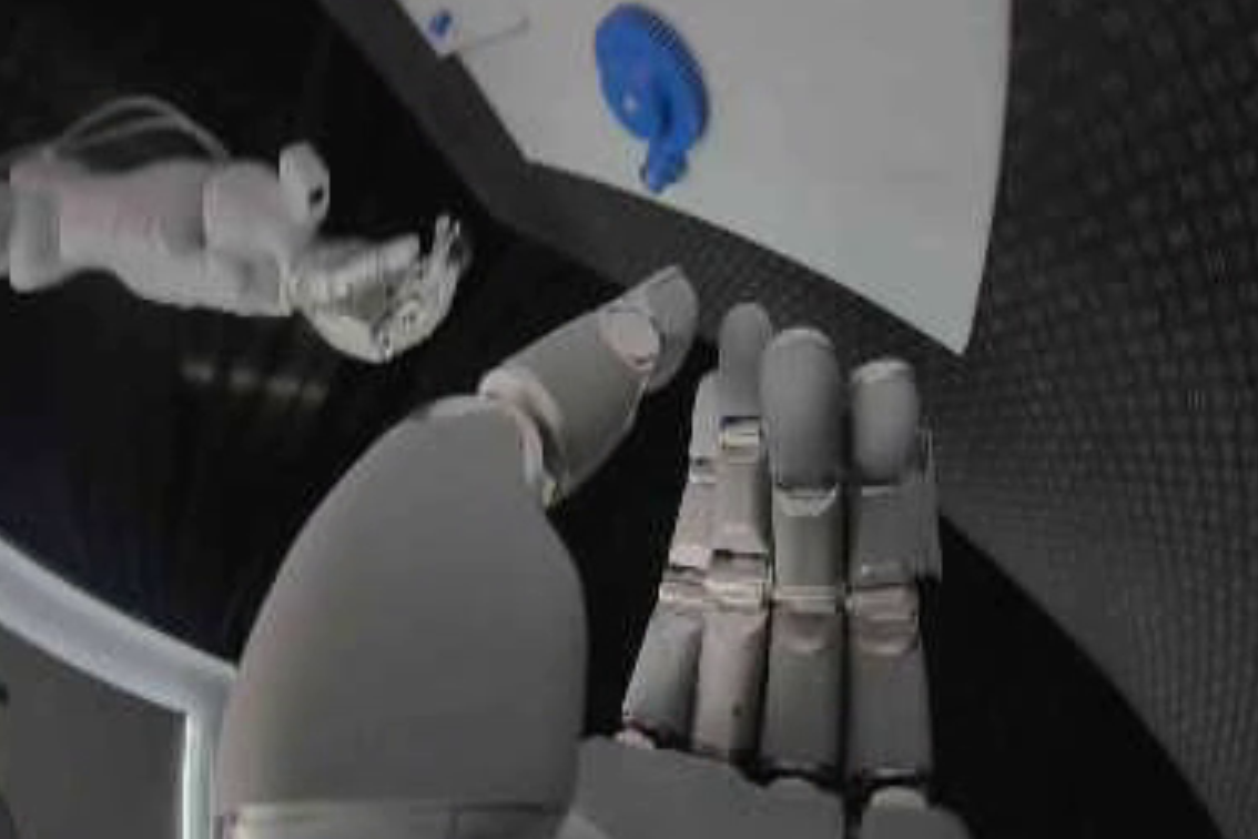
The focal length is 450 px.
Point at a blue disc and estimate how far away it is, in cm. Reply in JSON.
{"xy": [650, 81], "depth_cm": 15.8}
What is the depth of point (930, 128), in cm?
9.5
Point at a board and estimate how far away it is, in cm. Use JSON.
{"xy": [863, 54], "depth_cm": 9.6}
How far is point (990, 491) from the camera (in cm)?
18.2
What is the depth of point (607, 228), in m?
0.38
